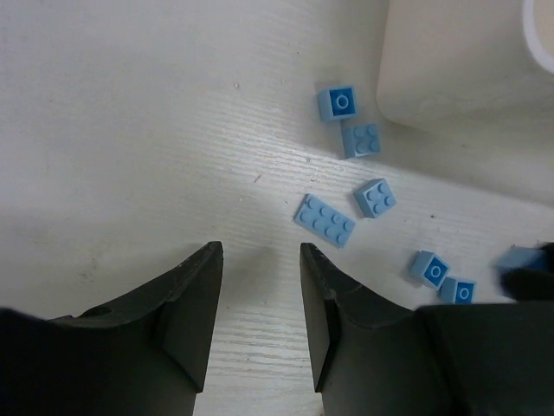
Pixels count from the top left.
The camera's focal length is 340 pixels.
Which way should the gripper move sideways to back away from the light blue brick at (429, 268), left or right, from the camera's view?
left
If this shot were printed on clear film and looked at from the back, would the light blue lego at (320, 218) appear on the left or right of the light blue brick at (429, 268)?
right
